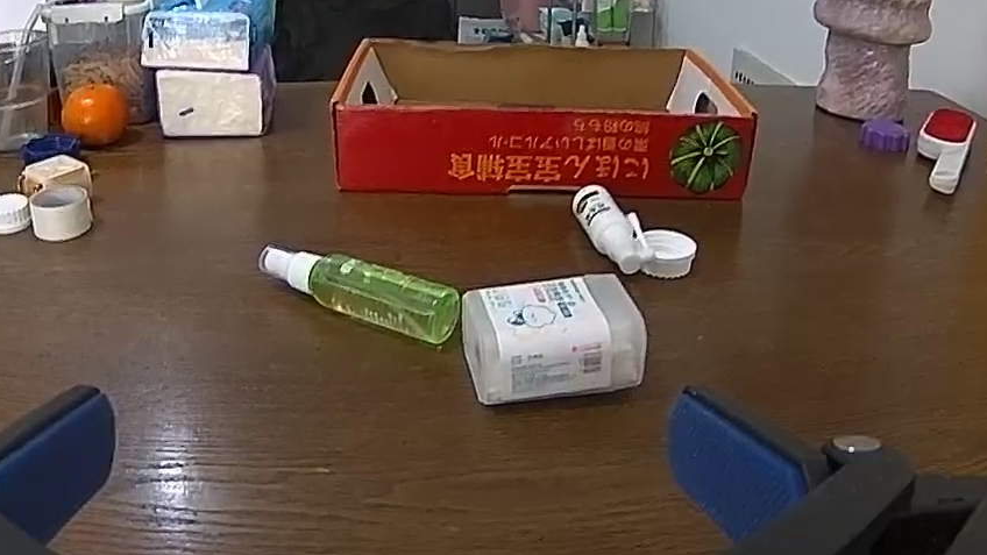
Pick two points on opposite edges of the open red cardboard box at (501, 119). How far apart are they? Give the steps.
Actual size ≈ 33.5 cm
Edges: (329, 115), (759, 125)
Size in the image = √((759 - 329)² + (125 - 115)²) = 430 px
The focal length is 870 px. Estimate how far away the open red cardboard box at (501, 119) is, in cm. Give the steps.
Distance from the camera = focal length × actual size / size in the image = 870 × 33.5 / 430 = 67.8 cm
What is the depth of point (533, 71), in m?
0.869
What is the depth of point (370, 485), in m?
0.373
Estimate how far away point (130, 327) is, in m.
0.499
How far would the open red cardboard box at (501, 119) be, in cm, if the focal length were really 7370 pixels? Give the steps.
Distance from the camera = focal length × actual size / size in the image = 7370 × 33.5 / 430 = 574.2 cm
